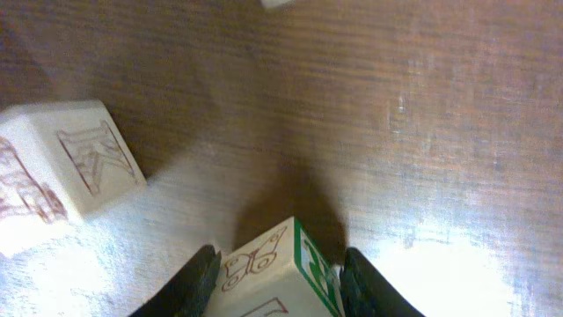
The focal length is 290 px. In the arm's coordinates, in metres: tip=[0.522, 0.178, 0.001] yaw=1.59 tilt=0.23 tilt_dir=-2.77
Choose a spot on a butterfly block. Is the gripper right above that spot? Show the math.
Butterfly block: pixel (265, 259)
Where the gripper would land: (278, 262)
Error right in the image ~ -0.003 m
Error up in the image ~ 0.008 m
Image right, in the arm's axes = (cos(yaw), sin(yaw)) = (cos(1.59), sin(1.59)) = (-0.019, 1.000)
Image up, in the arm's axes = (-sin(yaw), cos(yaw)) = (-1.000, -0.019)
Move = error right * image right + error up * image up = -0.003 * (-0.019, 1.000) + 0.008 * (-1.000, -0.019) = (-0.008, -0.003) m
Goal = tip + move = (0.522, 0.178) + (-0.008, -0.003) = (0.514, 0.175) m
Length of the move = sqrt((-0.008)**2 + (-0.003)**2) = 0.009 m
Lined up (within 0.02 m)? 0.009 < 0.02, so yes
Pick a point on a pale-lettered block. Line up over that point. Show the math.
Pale-lettered block: pixel (66, 163)
Where the gripper would land: (278, 262)
Error right in the image ~ -0.052 m
Error up in the image ~ 0.037 m
Image right, in the arm's axes = (cos(yaw), sin(yaw)) = (cos(1.59), sin(1.59)) = (-0.019, 1.000)
Image up, in the arm's axes = (-sin(yaw), cos(yaw)) = (-1.000, -0.019)
Move = error right * image right + error up * image up = -0.052 * (-0.019, 1.000) + 0.037 * (-1.000, -0.019) = (-0.036, -0.053) m
Goal = tip + move = (0.522, 0.178) + (-0.036, -0.053) = (0.486, 0.125) m
Length of the move = sqrt((-0.036)**2 + (-0.053)**2) = 0.064 m
Lined up before the move (within 0.02 m)? 0.064 >= 0.02, so no
